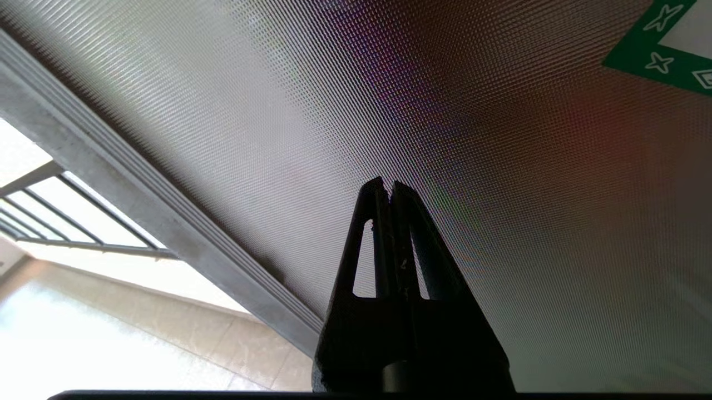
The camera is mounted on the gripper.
<question>Measure how much further back the point at (252, 331) is relative to the point at (518, 315).
1. 3.43 metres 2. 1.56 metres</question>
<answer>2.</answer>
<question>How far does the camera sit from the point at (235, 360)?
1. 1.95 metres 2. 3.17 metres 3. 1.20 metres 4. 5.15 metres</question>
<answer>1.</answer>
<question>From the point at (518, 315), how far is the point at (235, 360)?
1. 0.56 metres 2. 1.02 metres 3. 1.86 metres</question>
<answer>3.</answer>
